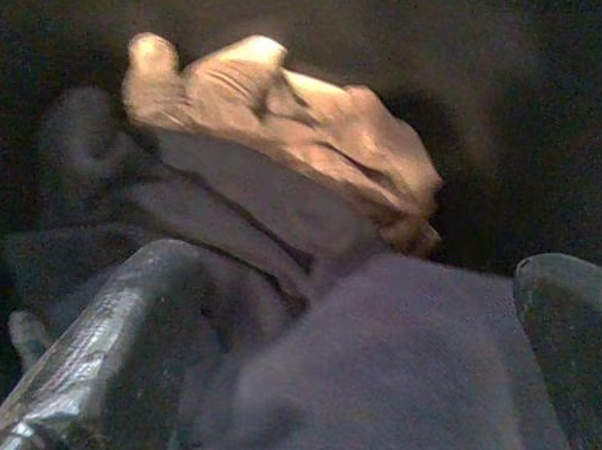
From the viewpoint of this photo, the dark garment at pixel 387,410 is 10.0 centimeters away.
The direct distance between the surface at 91,199 and the dark garment at pixel 387,410 works out to 20.2 centimeters.
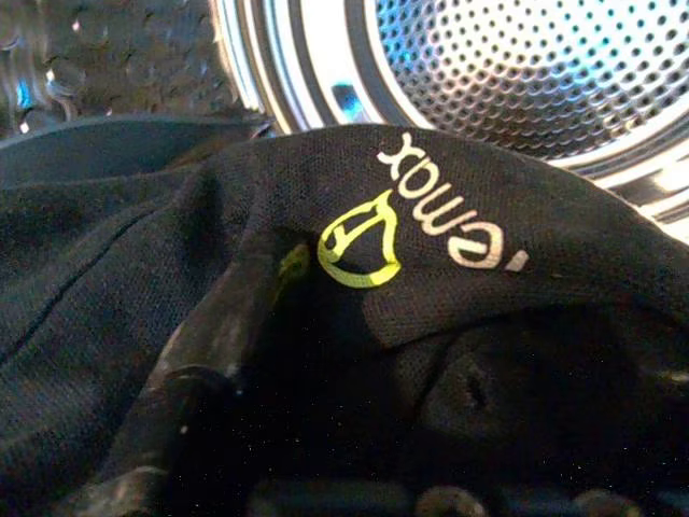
From the viewpoint of this photo, the surface at 220,243 is 10.2 centimeters away.
The direct distance between the drum at pixel 516,75 and the black garment at pixel 128,269 works out to 42.5 centimeters.
